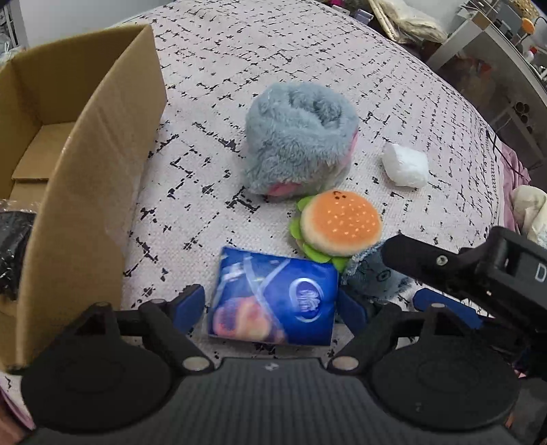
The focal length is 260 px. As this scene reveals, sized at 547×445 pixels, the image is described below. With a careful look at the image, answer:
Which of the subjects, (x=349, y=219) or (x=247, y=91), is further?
(x=247, y=91)

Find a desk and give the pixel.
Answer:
(506, 46)

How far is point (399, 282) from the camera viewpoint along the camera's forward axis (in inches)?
5.83

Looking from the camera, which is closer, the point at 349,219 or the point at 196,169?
the point at 349,219

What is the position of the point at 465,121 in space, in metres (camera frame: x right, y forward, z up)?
(0.367, 0.348, 0.204)

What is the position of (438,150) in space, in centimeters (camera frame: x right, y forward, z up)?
(21.6, 26.7, 10.2)

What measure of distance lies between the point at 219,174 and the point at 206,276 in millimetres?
82

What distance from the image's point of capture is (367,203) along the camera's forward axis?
16.8 cm

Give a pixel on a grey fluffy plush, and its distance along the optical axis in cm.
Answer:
(301, 137), 14.8 cm

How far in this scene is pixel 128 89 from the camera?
110mm

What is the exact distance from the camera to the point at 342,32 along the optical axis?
37.2 centimetres

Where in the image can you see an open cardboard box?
(89,178)

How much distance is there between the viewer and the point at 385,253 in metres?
0.116

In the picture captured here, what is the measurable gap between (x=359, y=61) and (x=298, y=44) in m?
0.102

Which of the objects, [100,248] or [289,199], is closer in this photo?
[100,248]

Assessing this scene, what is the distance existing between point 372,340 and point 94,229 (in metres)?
0.124

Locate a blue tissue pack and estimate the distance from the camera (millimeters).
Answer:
(274,296), 135 millimeters

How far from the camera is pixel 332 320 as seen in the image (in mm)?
137

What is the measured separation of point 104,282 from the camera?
0.108 metres

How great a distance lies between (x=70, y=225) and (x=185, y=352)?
0.225ft

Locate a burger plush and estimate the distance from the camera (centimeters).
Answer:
(340, 224), 15.4 centimeters

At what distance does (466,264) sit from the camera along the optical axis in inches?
2.95
